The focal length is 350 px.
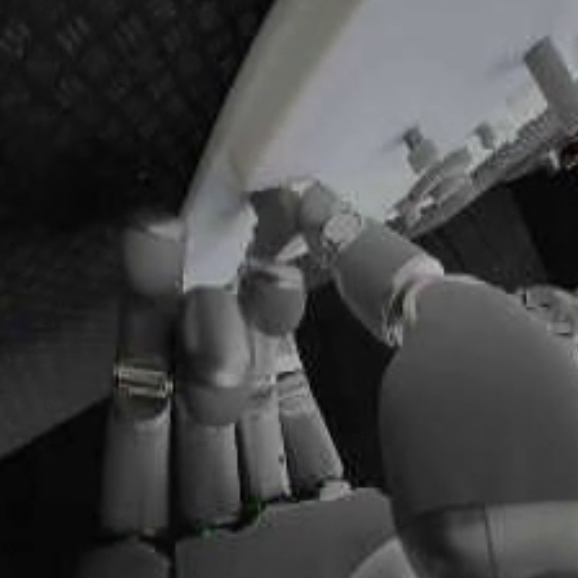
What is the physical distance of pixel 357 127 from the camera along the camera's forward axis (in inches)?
4.18

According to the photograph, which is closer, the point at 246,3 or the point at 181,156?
the point at 246,3

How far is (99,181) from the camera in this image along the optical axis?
91 mm

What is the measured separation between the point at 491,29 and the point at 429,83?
2.6cm

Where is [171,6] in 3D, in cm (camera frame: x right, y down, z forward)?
(-2.6, -4.6, 6.3)

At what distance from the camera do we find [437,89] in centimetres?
11.0

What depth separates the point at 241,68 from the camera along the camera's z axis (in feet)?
0.283

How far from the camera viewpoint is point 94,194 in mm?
94

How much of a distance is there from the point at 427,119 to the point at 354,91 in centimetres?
6.3

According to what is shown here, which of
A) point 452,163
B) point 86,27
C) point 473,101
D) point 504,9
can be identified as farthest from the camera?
point 452,163

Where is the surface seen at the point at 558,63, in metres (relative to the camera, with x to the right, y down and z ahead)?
(0.111, -0.079, 0.107)

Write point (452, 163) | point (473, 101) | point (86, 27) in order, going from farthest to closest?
point (452, 163)
point (473, 101)
point (86, 27)

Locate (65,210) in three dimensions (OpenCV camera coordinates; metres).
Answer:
(-0.065, -0.018, 0.091)

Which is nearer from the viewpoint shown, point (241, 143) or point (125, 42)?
point (125, 42)

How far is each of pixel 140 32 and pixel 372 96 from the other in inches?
2.49

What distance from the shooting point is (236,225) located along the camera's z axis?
15.5 cm

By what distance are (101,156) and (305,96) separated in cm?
5.4

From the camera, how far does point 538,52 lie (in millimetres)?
112

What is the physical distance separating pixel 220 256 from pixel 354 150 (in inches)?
3.38

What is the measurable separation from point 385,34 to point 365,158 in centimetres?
6.2

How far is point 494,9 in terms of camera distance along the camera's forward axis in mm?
78

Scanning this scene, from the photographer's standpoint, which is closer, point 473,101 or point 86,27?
point 86,27

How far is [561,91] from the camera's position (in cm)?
10.8
